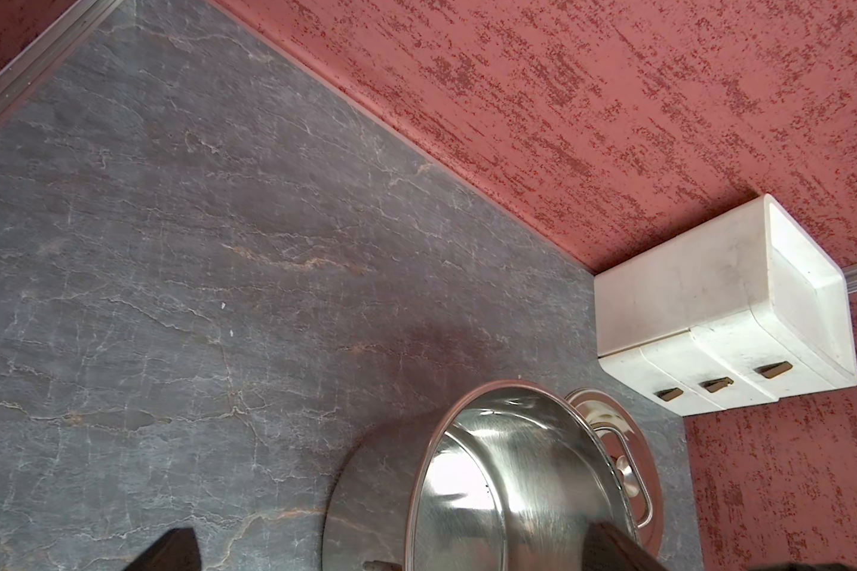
Advance the TCP 0.19 metres along its approach direction: would it remain short of the round stainless-steel pot at (473, 491)? -> yep
how far left or right do the fingers have to go to be in line with the round stainless-steel pot at (473, 491)
(in m) -> right: 0.102 metres
